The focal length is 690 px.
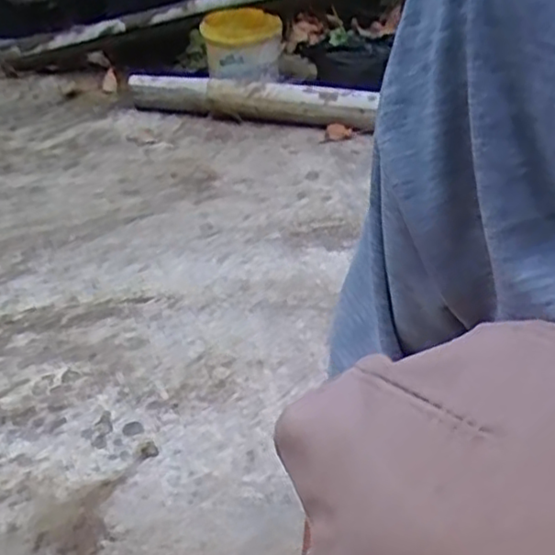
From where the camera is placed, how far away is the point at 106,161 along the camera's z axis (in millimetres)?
1235

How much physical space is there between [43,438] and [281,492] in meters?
0.259

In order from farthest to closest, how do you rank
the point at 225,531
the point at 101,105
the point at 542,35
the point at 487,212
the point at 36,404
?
the point at 101,105, the point at 36,404, the point at 225,531, the point at 487,212, the point at 542,35

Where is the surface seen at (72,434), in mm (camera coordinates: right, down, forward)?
(-217, 166, 733)

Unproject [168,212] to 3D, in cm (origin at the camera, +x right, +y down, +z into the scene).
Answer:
(-17.4, -10.4, 109.8)

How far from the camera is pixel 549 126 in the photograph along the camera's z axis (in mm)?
236

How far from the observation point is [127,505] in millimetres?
655

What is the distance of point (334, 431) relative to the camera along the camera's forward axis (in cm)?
18.1

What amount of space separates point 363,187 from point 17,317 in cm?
57.7

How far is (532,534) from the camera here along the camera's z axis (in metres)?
0.145

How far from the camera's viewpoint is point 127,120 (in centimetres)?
135.4

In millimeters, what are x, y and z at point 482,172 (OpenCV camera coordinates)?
(76, -39, 252)

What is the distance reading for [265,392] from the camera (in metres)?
0.775

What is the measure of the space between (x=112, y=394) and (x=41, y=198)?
1.598 ft

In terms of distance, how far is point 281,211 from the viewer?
109.9 centimetres

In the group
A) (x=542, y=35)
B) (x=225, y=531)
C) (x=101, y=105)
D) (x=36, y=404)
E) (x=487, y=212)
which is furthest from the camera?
(x=101, y=105)

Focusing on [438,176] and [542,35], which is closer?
[542,35]

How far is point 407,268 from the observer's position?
1.019 feet

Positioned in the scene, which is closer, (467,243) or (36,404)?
(467,243)

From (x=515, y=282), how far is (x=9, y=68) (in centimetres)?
151.6

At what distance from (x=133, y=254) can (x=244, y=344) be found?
265 mm

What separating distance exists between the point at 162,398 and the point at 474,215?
0.554 m

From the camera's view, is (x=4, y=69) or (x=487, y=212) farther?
(x=4, y=69)
